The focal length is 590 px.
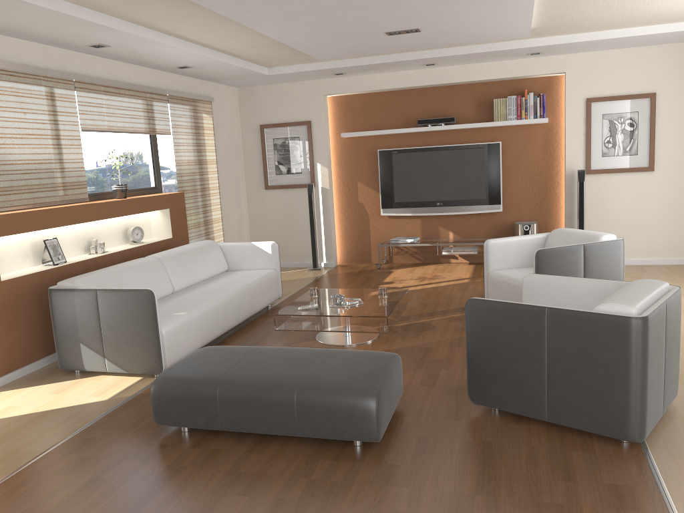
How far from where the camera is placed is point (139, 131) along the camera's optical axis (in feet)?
19.6

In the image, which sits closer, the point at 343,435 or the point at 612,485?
the point at 612,485

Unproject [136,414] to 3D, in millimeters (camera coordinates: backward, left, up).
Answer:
(-3584, 1243, -956)

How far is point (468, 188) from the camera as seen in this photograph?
766cm

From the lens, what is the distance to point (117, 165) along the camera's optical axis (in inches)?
238

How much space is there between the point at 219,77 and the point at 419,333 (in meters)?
4.12

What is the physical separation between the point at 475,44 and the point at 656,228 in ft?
10.00

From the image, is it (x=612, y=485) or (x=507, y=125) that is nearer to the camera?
(x=612, y=485)

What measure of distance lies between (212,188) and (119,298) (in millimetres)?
3490

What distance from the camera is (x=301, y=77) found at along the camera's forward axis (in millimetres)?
7488

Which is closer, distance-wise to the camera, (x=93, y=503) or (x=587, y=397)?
(x=93, y=503)

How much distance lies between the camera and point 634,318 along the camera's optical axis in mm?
2695

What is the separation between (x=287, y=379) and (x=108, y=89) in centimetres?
379

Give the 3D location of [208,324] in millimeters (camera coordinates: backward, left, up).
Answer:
(-4692, 1061, -537)

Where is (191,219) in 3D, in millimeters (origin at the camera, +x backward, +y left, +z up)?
(-6904, 1756, 432)

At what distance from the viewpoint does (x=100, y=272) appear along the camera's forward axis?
455 cm

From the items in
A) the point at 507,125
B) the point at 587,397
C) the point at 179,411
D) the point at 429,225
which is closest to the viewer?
the point at 587,397

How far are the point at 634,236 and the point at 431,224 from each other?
246cm

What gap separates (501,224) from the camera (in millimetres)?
7707

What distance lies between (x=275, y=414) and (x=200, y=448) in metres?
0.46

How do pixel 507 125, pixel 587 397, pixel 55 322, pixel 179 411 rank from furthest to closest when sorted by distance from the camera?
pixel 507 125
pixel 55 322
pixel 179 411
pixel 587 397

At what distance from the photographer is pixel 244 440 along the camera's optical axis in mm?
3159

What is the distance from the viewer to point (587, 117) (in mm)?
6961
